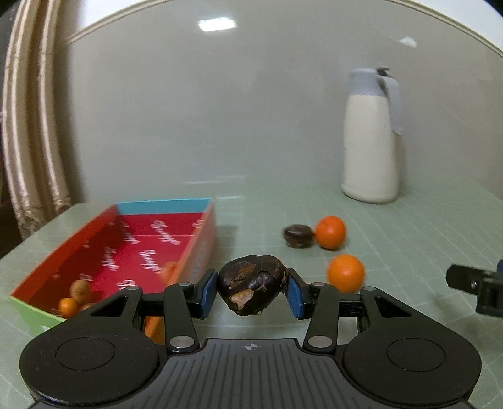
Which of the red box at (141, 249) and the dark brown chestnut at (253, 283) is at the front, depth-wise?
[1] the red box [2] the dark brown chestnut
2
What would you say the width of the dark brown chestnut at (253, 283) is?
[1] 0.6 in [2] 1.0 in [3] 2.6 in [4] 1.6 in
4
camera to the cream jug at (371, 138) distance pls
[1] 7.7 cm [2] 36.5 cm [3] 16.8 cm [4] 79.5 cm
2
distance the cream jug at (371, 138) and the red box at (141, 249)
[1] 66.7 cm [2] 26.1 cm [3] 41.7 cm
3
